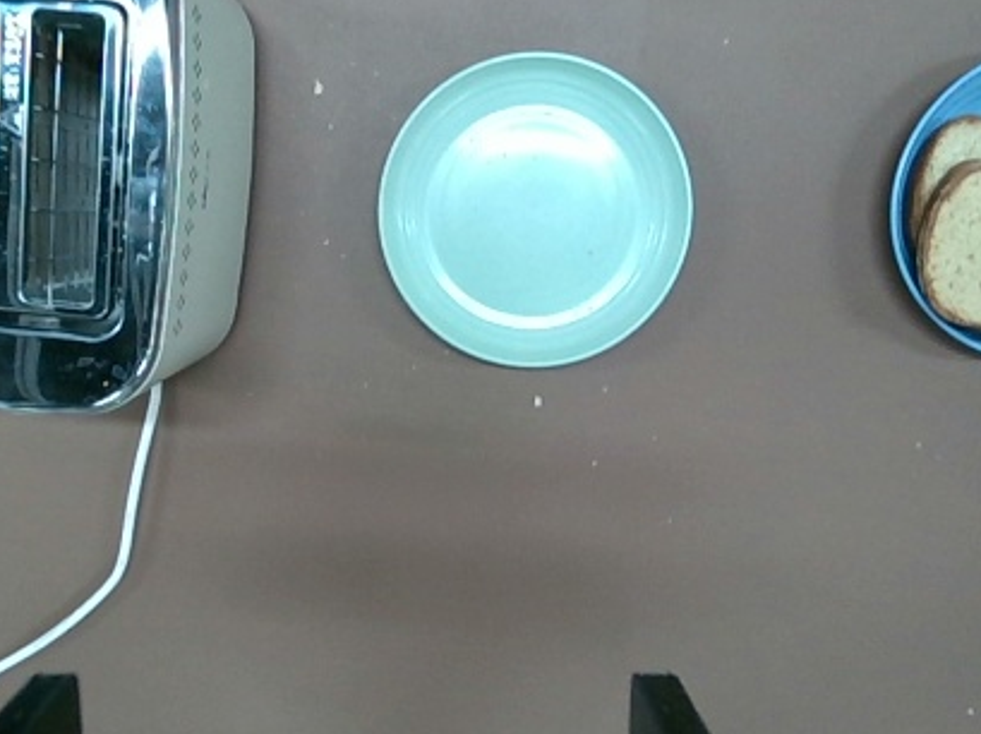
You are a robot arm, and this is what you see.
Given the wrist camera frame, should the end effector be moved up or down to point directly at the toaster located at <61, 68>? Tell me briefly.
Shift up.
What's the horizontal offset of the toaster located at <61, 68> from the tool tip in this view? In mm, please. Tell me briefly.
That's 164 millimeters to the left.
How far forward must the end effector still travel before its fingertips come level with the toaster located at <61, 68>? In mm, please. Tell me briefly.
About 302 millimeters.
